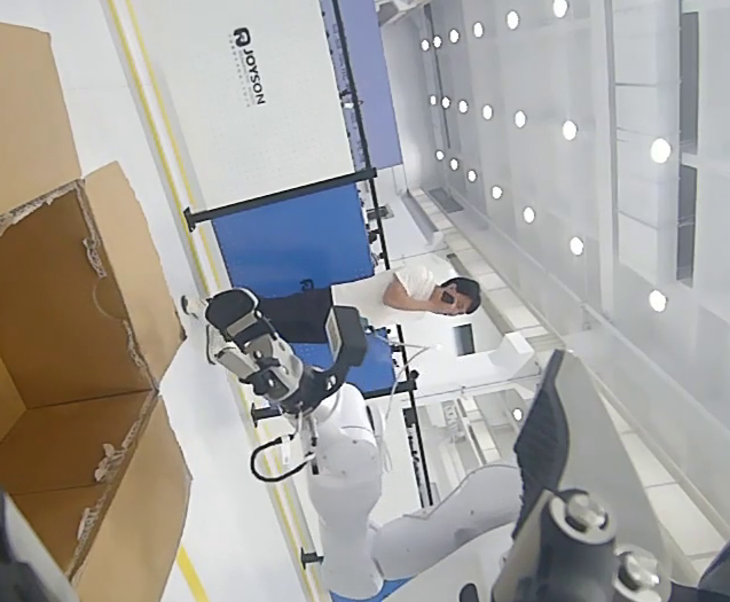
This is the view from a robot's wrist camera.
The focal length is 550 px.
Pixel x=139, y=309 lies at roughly 0.5 m from the camera.
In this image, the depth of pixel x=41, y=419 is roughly 0.5 m.
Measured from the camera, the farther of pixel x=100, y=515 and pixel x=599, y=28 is pixel x=599, y=28.
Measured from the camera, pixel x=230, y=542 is 2.8 m away.
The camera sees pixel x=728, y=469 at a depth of 6.2 m.
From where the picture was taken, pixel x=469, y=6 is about 8.4 m away.
